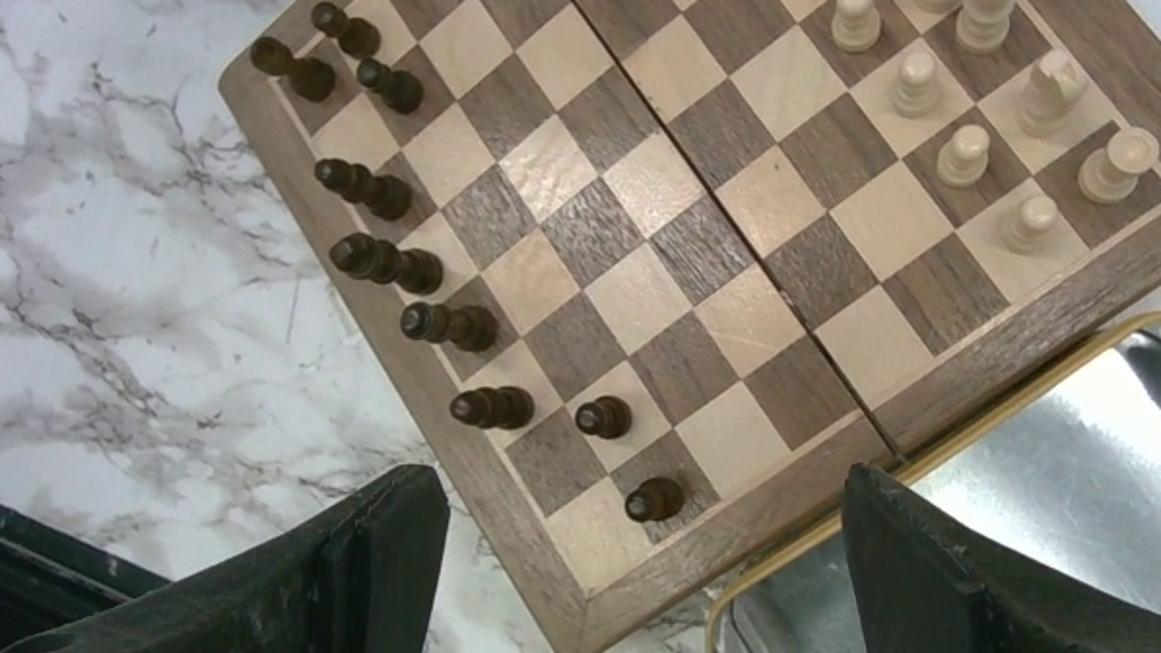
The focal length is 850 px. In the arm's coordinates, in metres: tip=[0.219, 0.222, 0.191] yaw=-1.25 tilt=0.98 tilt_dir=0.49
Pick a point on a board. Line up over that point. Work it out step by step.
Board: at (696, 222)
Spot straight below the gripper: (764, 467)
Error right in the picture ≈ -0.023 m
Error up in the picture ≈ 0.087 m
Picture right, in the arm's axes = (cos(yaw), sin(yaw)) = (cos(-1.25), sin(-1.25)) = (0.315, -0.949)
Picture up, in the arm's axes = (-sin(yaw), cos(yaw)) = (0.949, 0.315)
Move = error right × picture right + error up × picture up = -0.023 × (0.315, -0.949) + 0.087 × (0.949, 0.315) = (0.075, 0.049) m
Target = tip + move = (0.219, 0.222) + (0.075, 0.049) = (0.294, 0.271) m
Distance to move = √(0.075² + 0.049²) = 0.090 m
Lined up before moving (within 0.02 m)? 0.090 ≥ 0.02, so no
